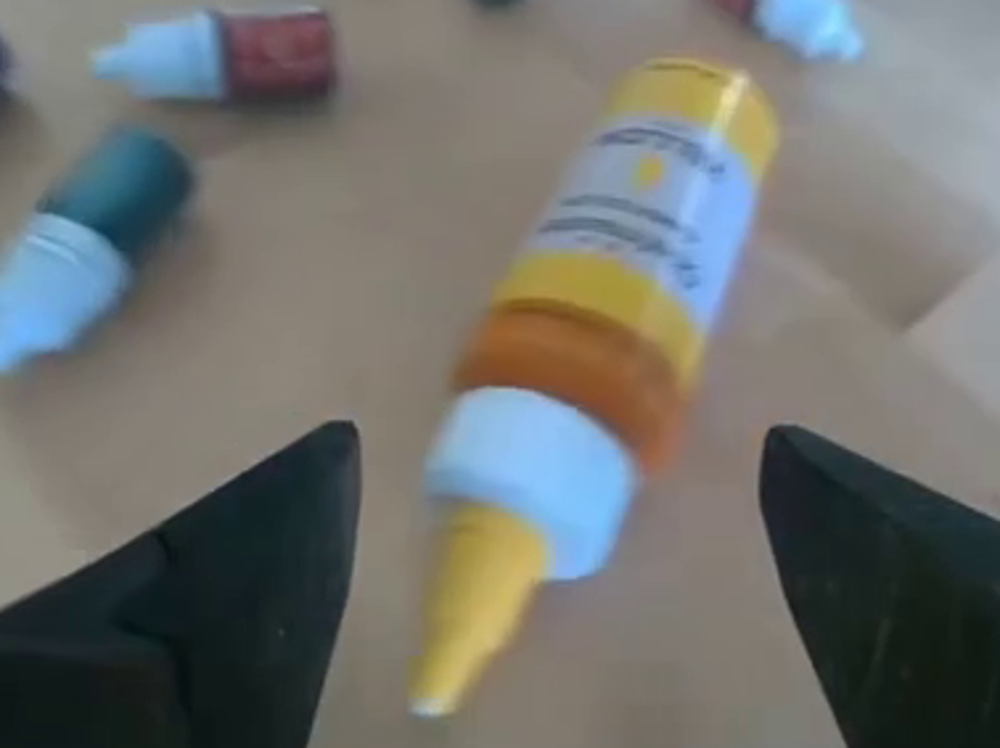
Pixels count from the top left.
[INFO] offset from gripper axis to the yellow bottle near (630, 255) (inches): 0.4 to the right and 0.8 up
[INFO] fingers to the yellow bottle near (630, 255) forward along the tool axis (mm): 33
